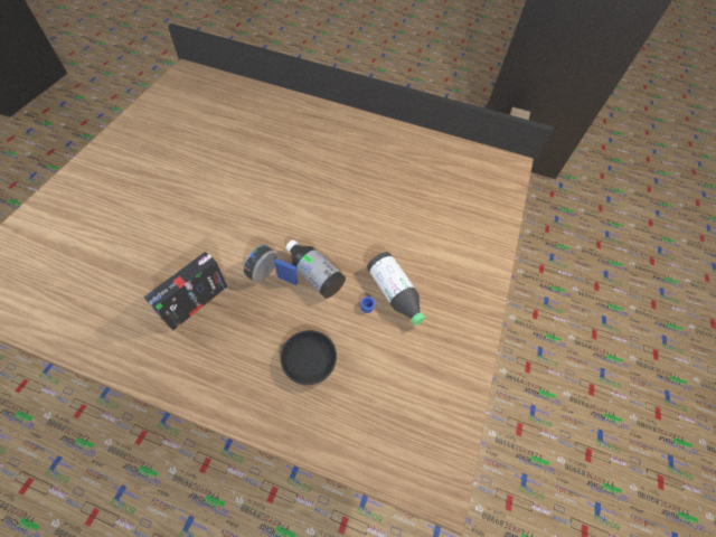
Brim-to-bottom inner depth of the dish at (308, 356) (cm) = 2.3 cm
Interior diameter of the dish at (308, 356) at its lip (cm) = 11.0 cm
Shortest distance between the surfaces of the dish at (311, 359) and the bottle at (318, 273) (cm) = 8.3 cm
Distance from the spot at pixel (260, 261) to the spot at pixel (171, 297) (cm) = 19.4 cm
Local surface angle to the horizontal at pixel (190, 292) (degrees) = 90°
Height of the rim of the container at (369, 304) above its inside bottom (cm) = 1.7 cm
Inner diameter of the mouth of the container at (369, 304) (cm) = 2.4 cm
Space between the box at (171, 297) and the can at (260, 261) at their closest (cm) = 4.6 cm
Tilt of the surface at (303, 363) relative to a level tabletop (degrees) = 0°
